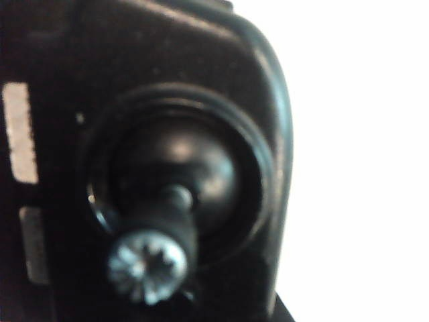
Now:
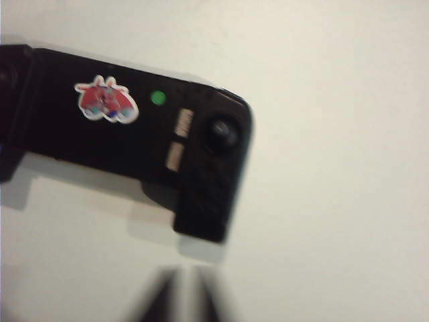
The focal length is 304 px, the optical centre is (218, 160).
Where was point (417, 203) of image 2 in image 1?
out of view
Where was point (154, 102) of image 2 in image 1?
out of view
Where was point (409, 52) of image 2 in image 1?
out of view
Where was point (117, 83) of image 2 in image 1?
out of view
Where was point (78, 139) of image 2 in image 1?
out of view
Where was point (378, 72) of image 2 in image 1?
out of view
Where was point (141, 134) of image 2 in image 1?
out of view
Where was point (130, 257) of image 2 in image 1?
out of view
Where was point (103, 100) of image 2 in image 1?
out of view
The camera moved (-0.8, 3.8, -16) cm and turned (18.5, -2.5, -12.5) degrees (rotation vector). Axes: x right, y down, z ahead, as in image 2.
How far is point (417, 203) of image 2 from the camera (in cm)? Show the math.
Match in image 1: out of view, so can't triangulate
Depth by eye ≈ 23.4 cm
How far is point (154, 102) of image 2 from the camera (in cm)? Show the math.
Match in image 1: out of view, so can't triangulate
Depth by eye ≈ 22.4 cm
